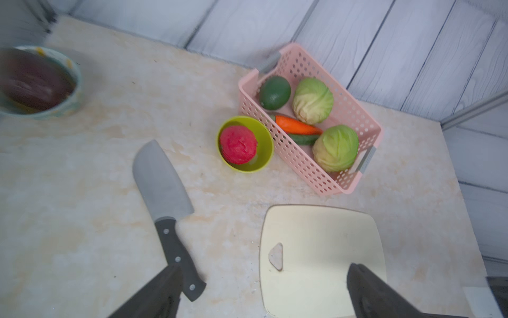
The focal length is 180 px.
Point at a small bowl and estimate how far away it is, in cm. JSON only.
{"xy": [262, 158], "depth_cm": 35.5}
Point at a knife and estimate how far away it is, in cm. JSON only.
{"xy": [159, 183], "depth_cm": 31.9}
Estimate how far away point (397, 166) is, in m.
0.504
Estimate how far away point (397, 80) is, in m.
0.515
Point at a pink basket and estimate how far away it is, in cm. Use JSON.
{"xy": [297, 66], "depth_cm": 44.1}
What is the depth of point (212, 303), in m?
0.291
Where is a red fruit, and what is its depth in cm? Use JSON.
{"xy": [239, 142], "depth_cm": 31.3}
